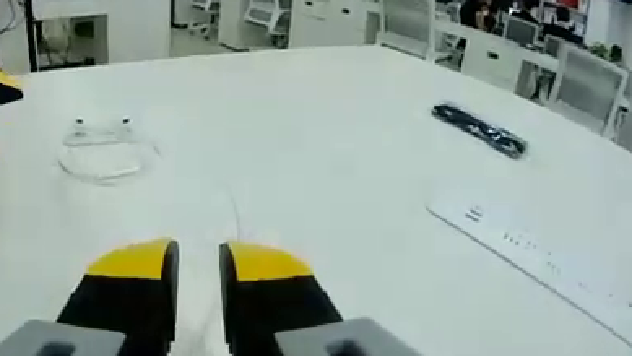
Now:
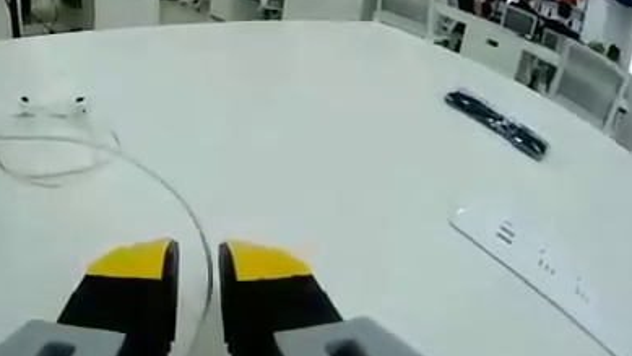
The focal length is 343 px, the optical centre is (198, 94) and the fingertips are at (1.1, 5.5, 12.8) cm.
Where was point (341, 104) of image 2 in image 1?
[339, 120]
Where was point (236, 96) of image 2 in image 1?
[251, 116]
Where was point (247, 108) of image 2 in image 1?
[261, 125]
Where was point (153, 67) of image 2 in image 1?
[180, 94]
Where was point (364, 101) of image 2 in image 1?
[359, 117]
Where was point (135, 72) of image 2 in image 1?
[165, 98]
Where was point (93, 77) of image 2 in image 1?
[130, 103]
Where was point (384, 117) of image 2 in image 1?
[375, 129]
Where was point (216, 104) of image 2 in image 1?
[236, 123]
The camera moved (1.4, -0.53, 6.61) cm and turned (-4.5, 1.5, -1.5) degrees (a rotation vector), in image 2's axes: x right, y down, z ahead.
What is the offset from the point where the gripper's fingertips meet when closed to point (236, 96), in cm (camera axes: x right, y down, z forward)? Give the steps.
In image 1: (251, 116)
Lens distortion: small
Without the rotation = (251, 116) rotated by (4.5, -1.5, 1.5) degrees = (241, 90)
Parallax in y = 90 − 96 = -6 px, too small to triangulate
Estimated depth ≈ 30.3 cm
Right of the camera = (x − centre x) × depth / focal length = (236 − 198) × 30.3 / 343 = 3.4 cm
Down from the camera = (y − centre y) × depth / focal length = (96 − 94) × 30.3 / 343 = 0.2 cm
Offset = (right, down, depth) − fingertips = (3.4, 0.2, 30.3) − (1.1, 5.5, 12.8) = (2.3, -5.3, 17.5) cm
If I closed now, would that point be between the fingertips? no
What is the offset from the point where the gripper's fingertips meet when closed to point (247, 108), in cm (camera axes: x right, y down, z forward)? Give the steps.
In image 1: (261, 125)
Lens distortion: small
Without the rotation = (261, 125) rotated by (4.5, -1.5, 1.5) degrees = (251, 99)
Parallax in y = 99 − 108 = -9 px, too small to triangulate
Estimated depth ≈ 28.4 cm
Right of the camera = (x − centre x) × depth / focal length = (247 − 198) × 28.4 / 343 = 4.1 cm
Down from the camera = (y − centre y) × depth / focal length = (108 − 94) × 28.4 / 343 = 1.2 cm
Offset = (right, down, depth) − fingertips = (4.1, 1.2, 28.4) − (1.1, 5.5, 12.8) = (3.0, -4.3, 15.6) cm
If I closed now, would that point be between the fingertips? no
